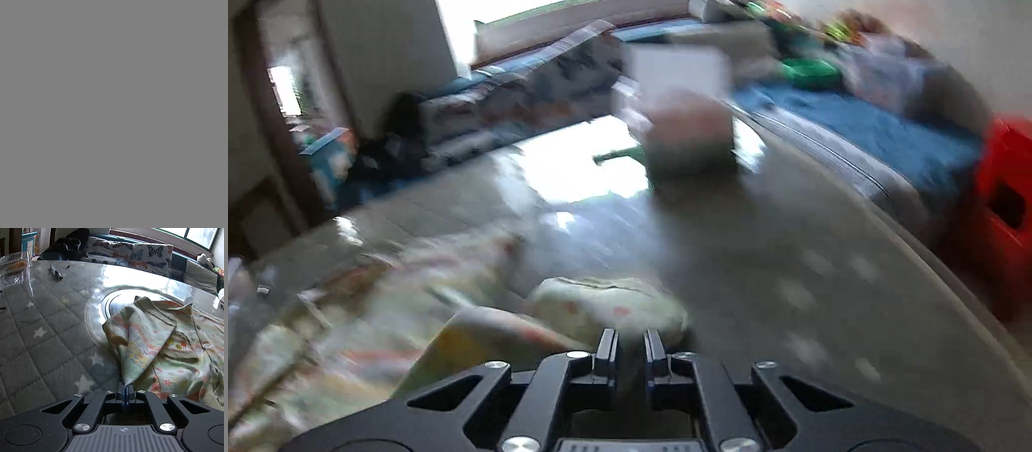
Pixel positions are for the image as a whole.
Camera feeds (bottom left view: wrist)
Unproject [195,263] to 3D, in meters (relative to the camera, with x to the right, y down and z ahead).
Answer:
(1.179, -1.141, 1.654)

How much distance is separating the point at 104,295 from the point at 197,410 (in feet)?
1.036

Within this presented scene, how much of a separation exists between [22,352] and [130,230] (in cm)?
268.7

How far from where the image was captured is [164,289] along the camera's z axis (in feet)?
1.470

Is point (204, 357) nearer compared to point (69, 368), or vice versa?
point (69, 368)

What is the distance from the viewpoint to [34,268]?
0.437 m

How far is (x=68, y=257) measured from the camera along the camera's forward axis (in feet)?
4.115

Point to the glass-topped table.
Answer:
(35, 330)

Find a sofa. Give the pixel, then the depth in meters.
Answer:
(143, 255), 1.617 meters

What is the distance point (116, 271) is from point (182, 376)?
1.465ft

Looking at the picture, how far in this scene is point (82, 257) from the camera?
5.019 ft

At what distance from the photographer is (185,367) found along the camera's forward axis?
20.2cm

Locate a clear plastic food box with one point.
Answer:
[12,269]

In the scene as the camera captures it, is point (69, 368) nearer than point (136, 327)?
Yes

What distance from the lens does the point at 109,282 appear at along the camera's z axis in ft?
1.330

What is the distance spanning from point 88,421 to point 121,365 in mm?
121

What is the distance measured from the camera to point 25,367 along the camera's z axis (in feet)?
0.555

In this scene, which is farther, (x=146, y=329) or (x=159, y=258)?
(x=159, y=258)

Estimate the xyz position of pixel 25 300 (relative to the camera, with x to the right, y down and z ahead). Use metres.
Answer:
(-0.197, -0.090, 0.279)

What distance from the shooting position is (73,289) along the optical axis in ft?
1.102
